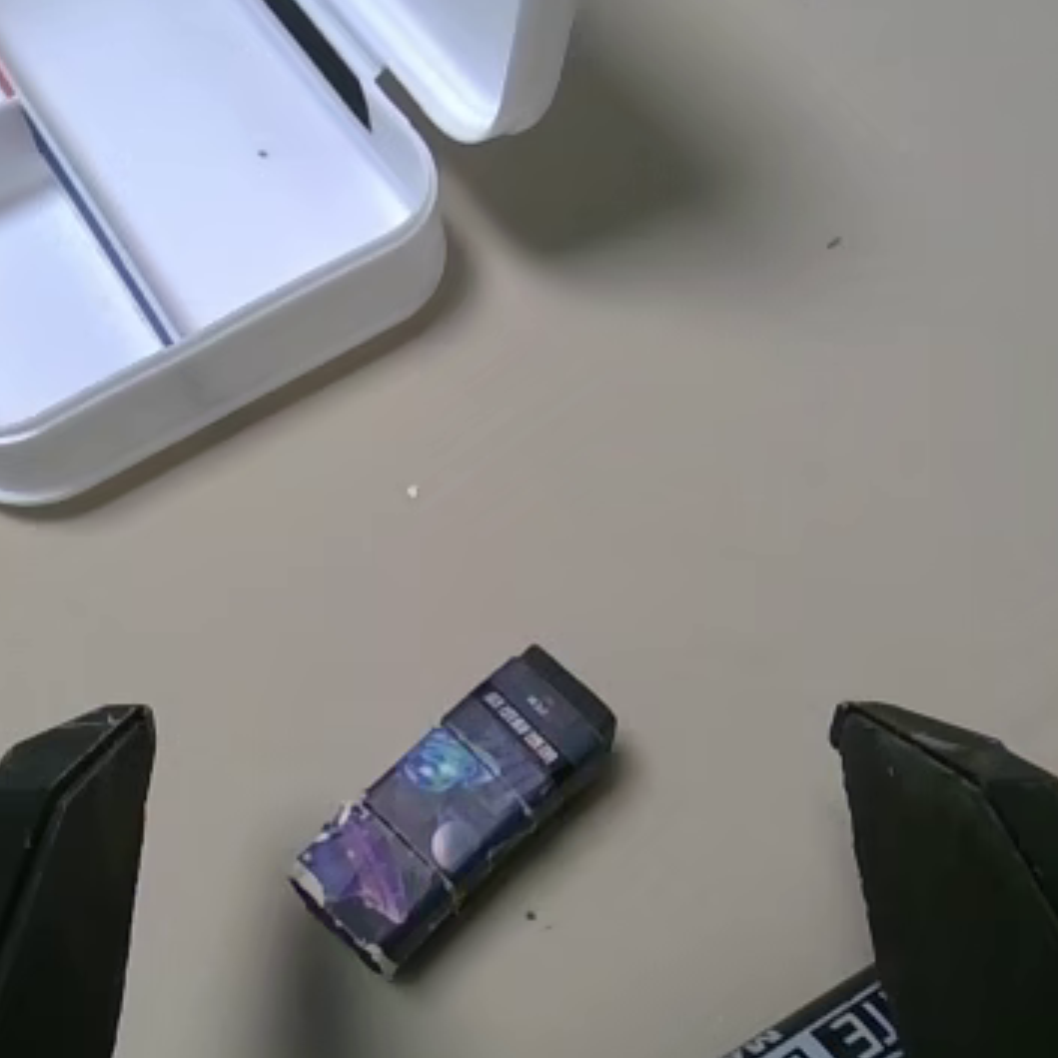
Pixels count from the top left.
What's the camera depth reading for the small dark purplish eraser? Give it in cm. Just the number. 13.9
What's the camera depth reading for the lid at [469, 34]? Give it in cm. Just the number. 16.7
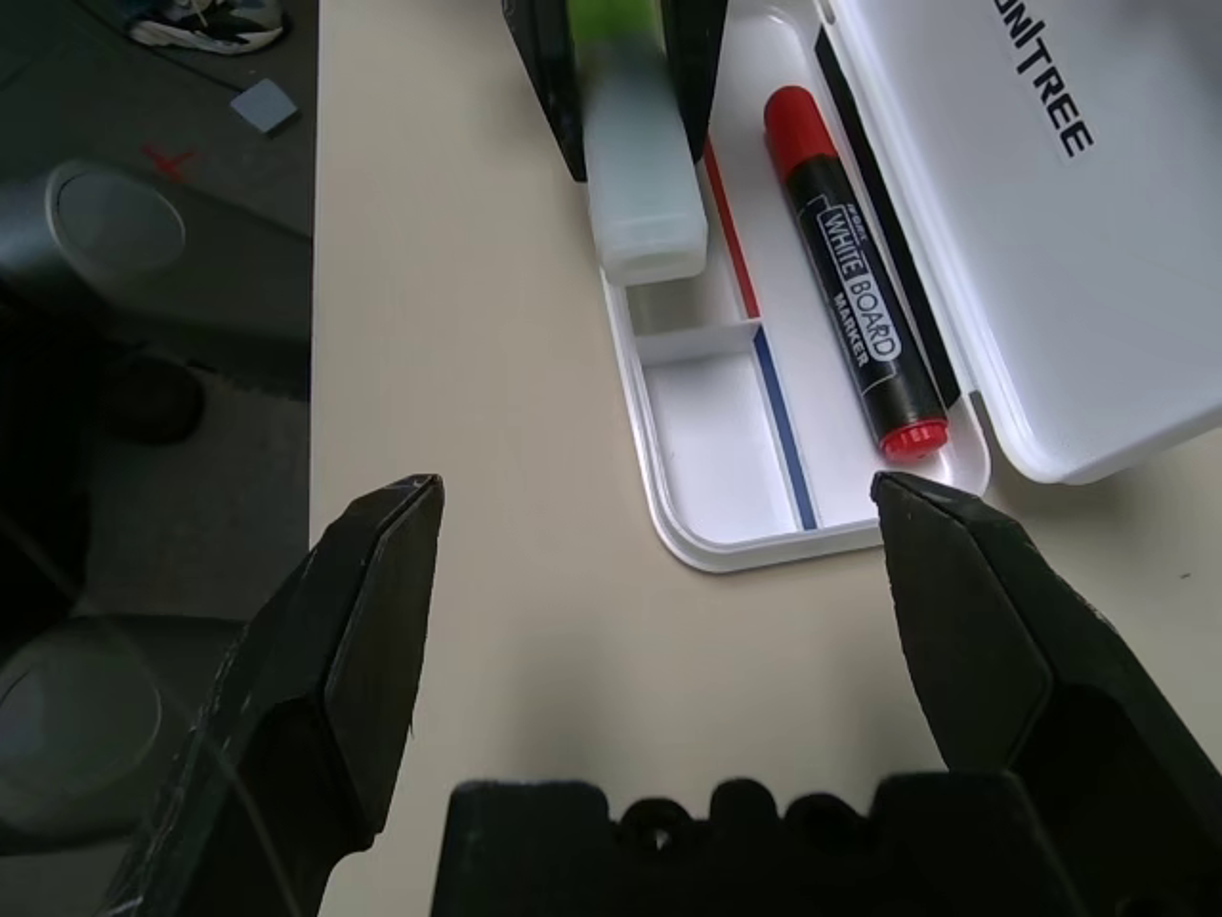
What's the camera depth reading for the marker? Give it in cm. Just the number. 19.4
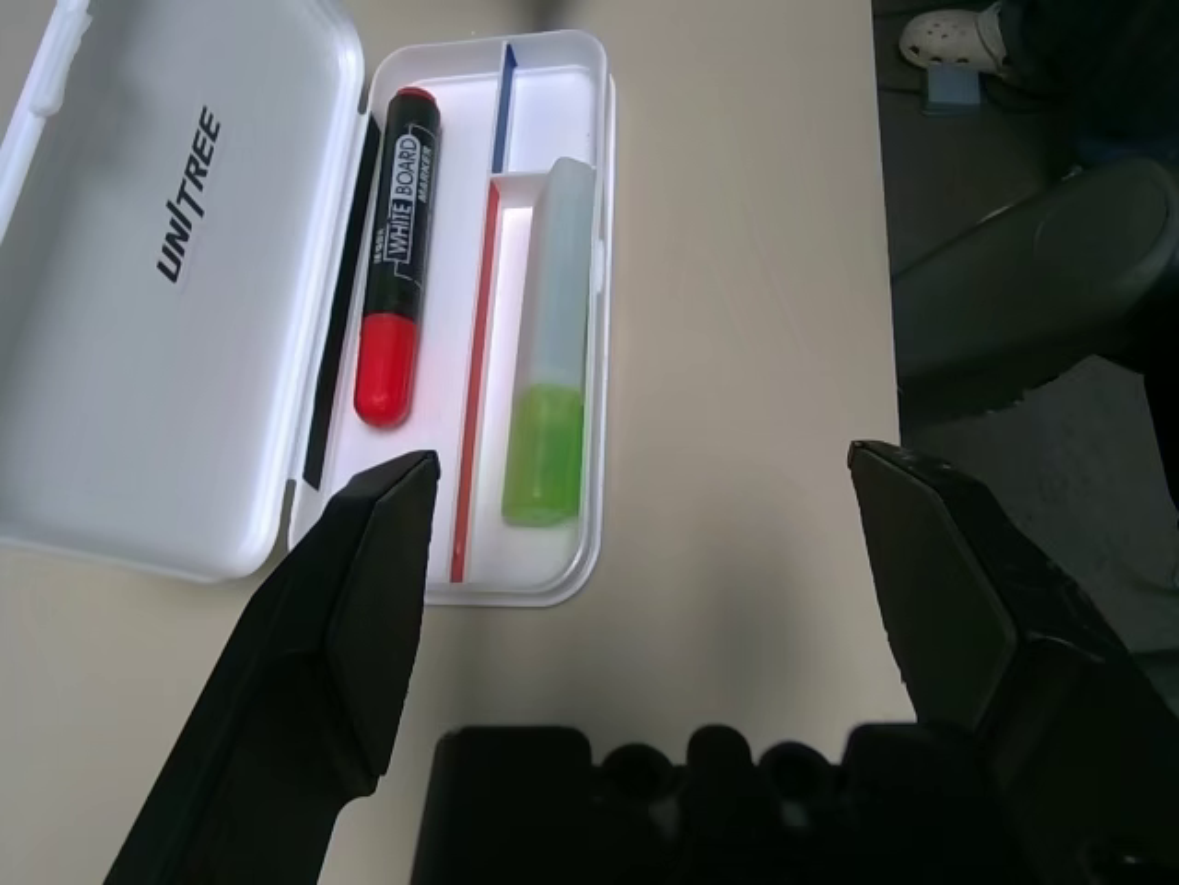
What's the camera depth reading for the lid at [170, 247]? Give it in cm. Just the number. 18.6
